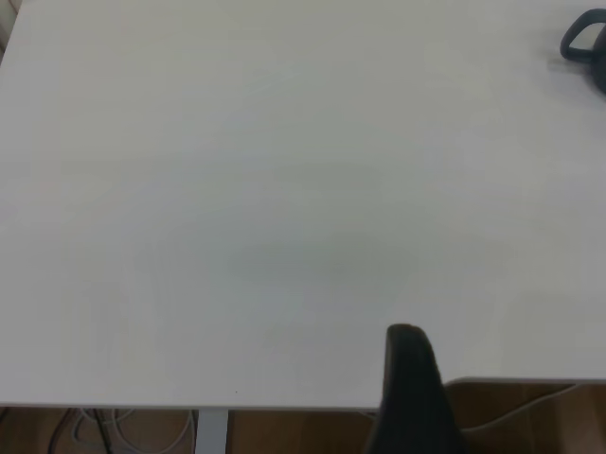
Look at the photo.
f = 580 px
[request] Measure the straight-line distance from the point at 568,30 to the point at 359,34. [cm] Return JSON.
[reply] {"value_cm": 20.3}
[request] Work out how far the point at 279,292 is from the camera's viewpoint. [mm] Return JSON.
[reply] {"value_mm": 486}
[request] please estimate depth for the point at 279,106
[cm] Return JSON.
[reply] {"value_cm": 57.2}
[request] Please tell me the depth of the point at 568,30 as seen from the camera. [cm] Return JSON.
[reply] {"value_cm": 56.5}
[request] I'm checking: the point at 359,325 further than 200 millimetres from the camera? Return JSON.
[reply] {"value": true}
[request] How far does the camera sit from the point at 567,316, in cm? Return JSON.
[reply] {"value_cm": 47.4}
